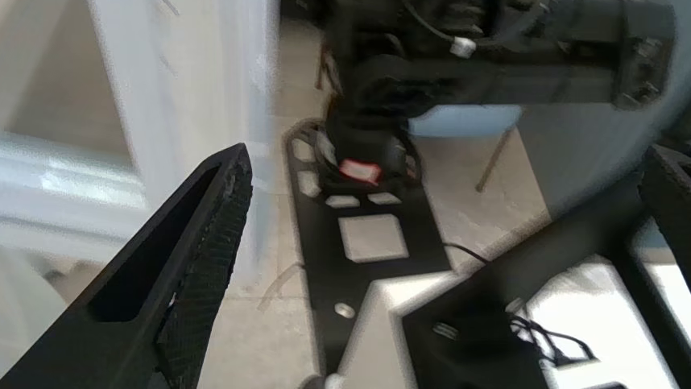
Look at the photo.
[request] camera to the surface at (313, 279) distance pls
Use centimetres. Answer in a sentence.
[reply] The surface at (313, 279) sits about 51.8 cm away.
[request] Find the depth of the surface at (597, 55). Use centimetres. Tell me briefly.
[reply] Roughly 53.0 cm from the viewpoint.
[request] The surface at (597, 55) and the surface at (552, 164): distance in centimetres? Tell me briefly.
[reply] Just about 123.6 cm.
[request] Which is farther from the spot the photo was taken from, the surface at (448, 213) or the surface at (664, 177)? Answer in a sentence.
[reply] The more distant is the surface at (448, 213).
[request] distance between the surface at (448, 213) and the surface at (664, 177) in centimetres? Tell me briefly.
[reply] 155.5 cm
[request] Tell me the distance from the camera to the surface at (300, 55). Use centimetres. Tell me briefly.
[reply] Roughly 202.3 cm from the viewpoint.
